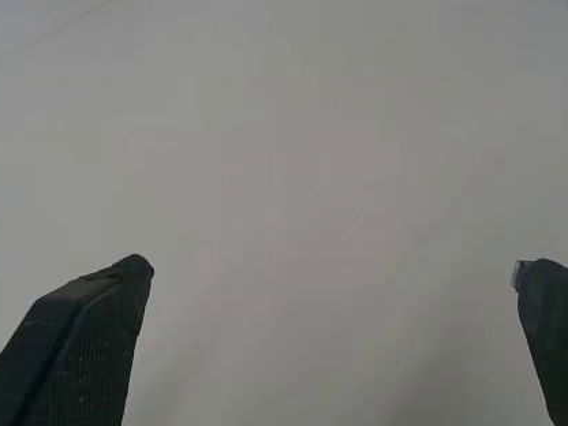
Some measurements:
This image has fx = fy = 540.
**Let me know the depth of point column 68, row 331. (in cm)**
Maybe 6.9 cm.

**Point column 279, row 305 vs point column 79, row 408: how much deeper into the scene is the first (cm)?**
Something like 9.9 cm.

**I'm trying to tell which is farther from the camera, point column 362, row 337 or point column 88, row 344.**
It would be point column 362, row 337.

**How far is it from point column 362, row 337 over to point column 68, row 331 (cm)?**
Somewhere around 10.2 cm.

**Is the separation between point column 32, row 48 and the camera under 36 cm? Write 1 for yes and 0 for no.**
1

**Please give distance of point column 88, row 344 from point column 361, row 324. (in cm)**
Best guess: 10.0 cm.

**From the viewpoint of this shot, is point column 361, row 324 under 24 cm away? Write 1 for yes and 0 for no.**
1

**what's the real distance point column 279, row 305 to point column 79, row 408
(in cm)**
I'd say 10.3 cm.

